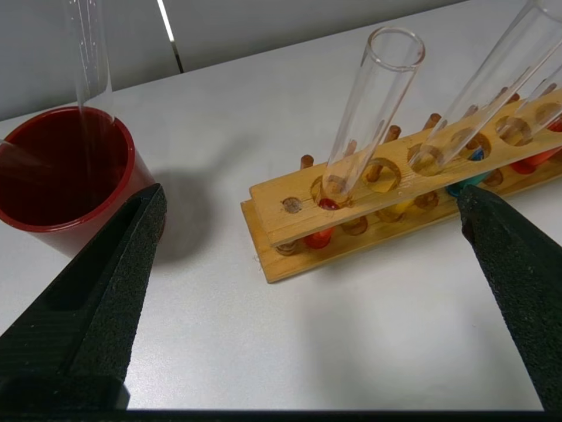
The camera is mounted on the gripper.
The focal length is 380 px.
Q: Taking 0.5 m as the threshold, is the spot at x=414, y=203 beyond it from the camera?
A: no
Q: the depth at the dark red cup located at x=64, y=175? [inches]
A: 9.6 in
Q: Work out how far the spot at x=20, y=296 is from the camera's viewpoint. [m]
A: 0.268 m
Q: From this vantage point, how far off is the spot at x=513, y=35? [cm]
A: 13.4 cm
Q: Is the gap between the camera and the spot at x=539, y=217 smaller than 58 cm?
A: yes
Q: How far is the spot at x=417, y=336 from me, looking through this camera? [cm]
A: 25.7 cm
